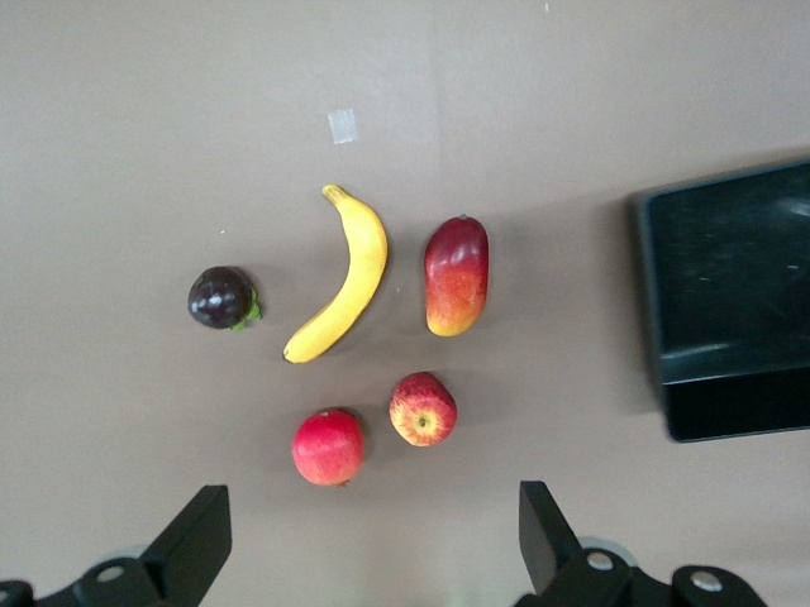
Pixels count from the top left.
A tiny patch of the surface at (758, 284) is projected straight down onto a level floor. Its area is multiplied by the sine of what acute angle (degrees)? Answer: About 90°.
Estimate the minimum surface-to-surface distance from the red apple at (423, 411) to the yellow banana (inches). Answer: About 3 inches.
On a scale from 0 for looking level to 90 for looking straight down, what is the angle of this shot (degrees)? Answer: About 73°.
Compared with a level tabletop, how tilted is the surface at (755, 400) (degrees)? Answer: About 86°.
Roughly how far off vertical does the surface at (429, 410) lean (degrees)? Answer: About 78°.
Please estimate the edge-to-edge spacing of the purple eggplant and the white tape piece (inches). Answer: About 6 inches.
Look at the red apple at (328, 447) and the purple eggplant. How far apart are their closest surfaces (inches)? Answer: About 5 inches.
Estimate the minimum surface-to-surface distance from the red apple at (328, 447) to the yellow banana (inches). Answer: About 2 inches.
